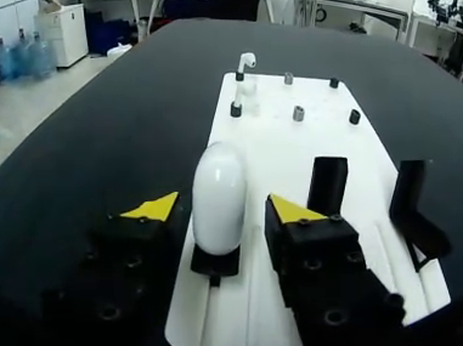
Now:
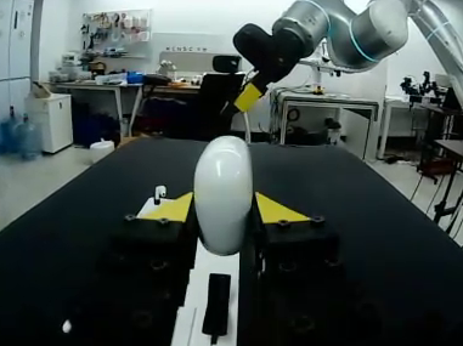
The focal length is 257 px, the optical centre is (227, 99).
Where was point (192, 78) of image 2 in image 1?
out of view
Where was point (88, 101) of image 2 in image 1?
[101, 9]
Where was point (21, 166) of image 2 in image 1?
[36, 87]
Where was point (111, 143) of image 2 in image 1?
[129, 47]
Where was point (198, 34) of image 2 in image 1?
out of view
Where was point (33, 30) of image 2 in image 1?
out of view
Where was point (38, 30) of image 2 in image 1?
out of view
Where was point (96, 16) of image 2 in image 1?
out of view
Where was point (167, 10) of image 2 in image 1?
out of view
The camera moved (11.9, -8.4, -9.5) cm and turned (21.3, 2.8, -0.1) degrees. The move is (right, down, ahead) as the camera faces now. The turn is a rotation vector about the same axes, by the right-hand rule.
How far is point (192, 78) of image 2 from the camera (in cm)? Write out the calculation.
Same point in image 1: out of view, so can't triangulate
Depth by eye: about 312.6 cm
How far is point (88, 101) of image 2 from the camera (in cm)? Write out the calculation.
Same point in image 1: (101, 9)
Lens distortion: too large to triangulate
Depth by eye: about 319.9 cm
